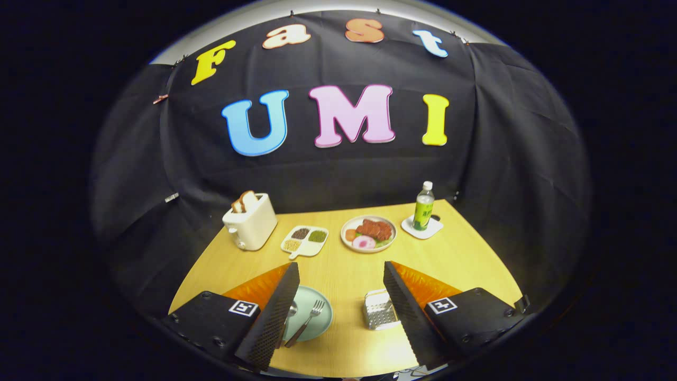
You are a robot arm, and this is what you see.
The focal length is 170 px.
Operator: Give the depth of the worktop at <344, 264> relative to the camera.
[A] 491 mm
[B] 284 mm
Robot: [A]
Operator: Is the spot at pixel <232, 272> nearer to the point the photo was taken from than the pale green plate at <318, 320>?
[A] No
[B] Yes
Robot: [A]
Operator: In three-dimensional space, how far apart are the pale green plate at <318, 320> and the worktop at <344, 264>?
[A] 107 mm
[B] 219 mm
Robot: [B]
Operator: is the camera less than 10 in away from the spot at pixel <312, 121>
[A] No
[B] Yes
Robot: [A]
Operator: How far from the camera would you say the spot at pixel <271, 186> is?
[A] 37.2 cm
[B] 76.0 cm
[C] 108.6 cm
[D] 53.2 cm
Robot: [B]
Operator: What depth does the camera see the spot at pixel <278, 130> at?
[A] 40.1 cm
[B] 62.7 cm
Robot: [B]
